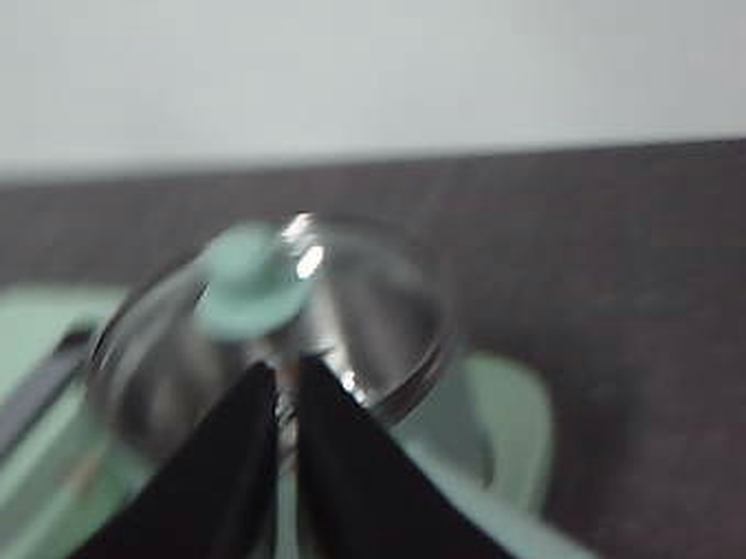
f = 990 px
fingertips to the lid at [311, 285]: 0.287 meters
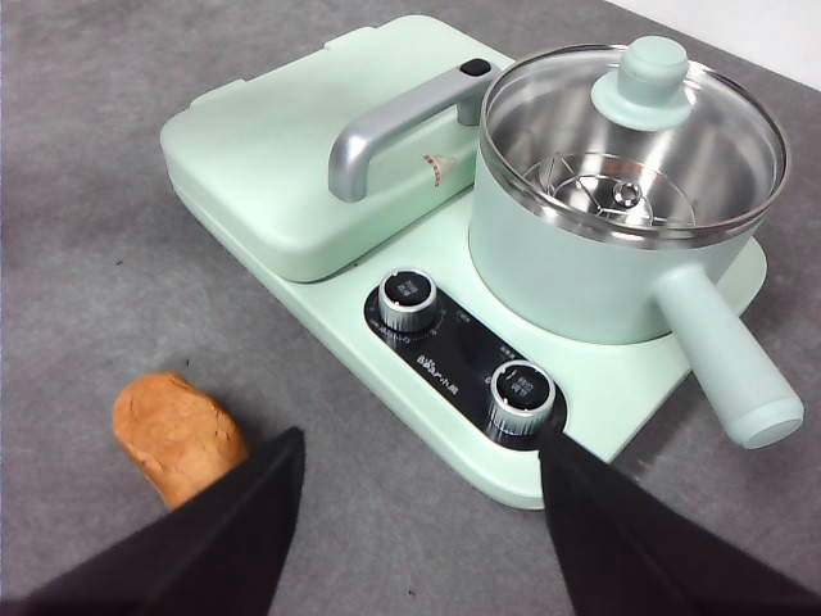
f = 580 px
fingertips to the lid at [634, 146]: 0.272 meters
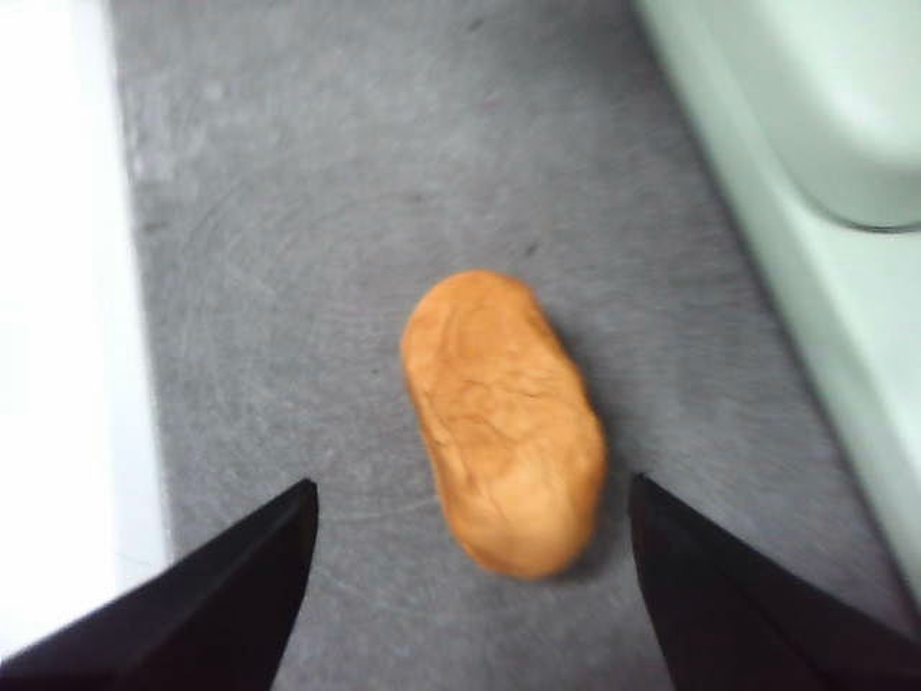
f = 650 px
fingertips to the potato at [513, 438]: 0.052 meters
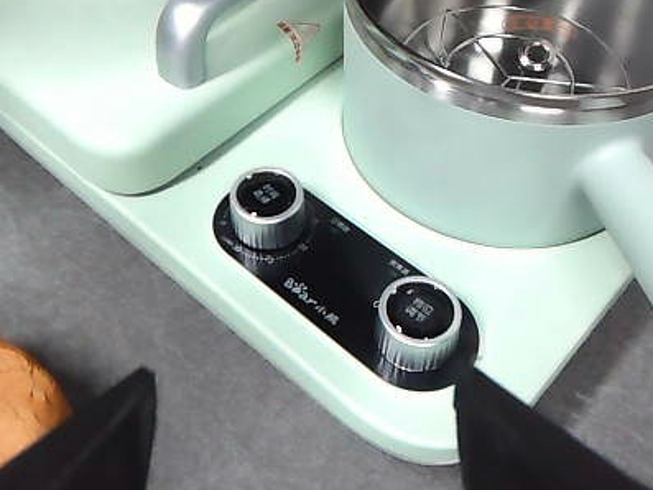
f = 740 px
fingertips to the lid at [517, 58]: 0.272 meters
